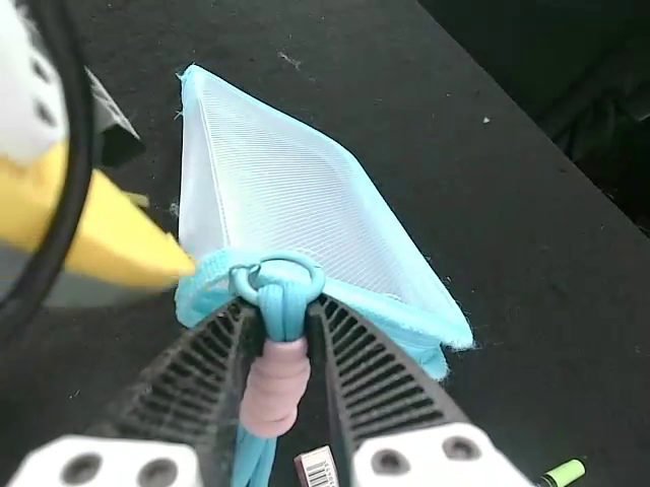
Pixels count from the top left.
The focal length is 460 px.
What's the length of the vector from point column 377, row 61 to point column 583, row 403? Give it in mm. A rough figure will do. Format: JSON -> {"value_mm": 329}
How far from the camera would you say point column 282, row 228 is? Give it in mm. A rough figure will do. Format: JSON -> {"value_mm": 253}
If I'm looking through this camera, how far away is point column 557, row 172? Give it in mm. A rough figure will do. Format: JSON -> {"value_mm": 421}
